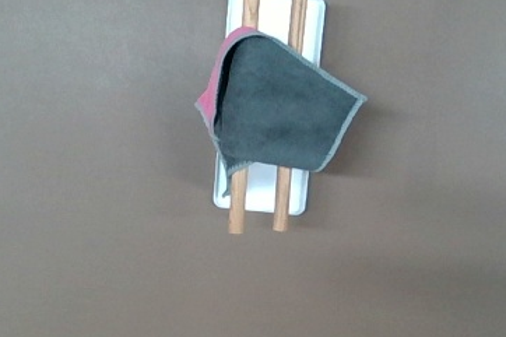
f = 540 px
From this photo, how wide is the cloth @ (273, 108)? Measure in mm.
127
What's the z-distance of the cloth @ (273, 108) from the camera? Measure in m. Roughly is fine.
0.48
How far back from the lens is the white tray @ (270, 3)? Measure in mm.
584
